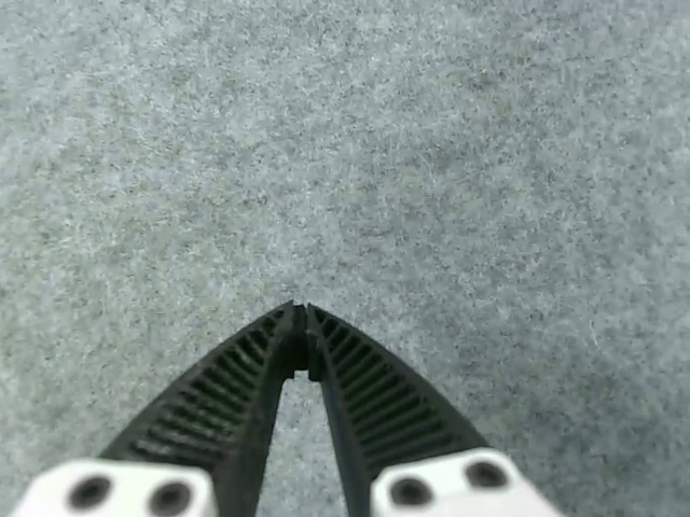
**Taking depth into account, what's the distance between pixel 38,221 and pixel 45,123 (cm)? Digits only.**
3.7

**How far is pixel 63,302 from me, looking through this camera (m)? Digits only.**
0.175

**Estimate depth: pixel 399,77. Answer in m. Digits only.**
0.175

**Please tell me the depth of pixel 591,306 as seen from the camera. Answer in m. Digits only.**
0.158

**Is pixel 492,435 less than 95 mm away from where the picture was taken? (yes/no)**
No.

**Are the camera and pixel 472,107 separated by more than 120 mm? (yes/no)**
Yes.

